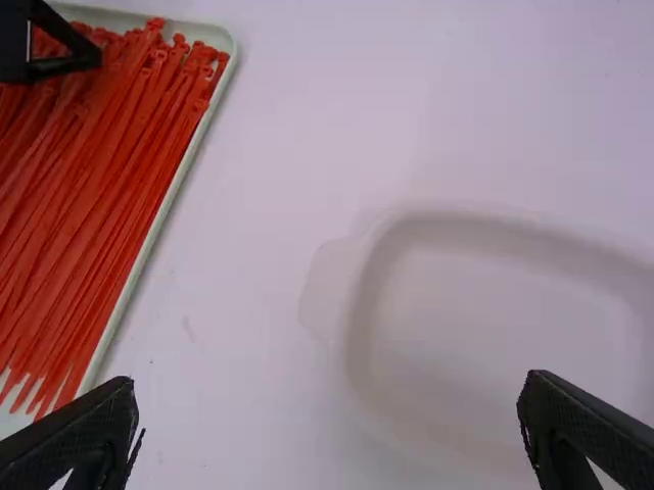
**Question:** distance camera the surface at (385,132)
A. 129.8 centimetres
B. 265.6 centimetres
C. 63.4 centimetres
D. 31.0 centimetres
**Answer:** D.

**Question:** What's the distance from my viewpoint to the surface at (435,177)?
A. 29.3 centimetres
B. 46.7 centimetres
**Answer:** A.

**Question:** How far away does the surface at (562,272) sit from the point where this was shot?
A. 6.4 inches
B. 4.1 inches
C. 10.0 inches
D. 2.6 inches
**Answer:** C.

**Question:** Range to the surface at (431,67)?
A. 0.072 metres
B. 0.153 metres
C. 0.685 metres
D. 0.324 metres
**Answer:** D.

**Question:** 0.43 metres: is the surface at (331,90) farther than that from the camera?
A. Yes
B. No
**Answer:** B.

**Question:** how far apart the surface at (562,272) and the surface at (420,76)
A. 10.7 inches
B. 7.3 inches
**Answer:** B.

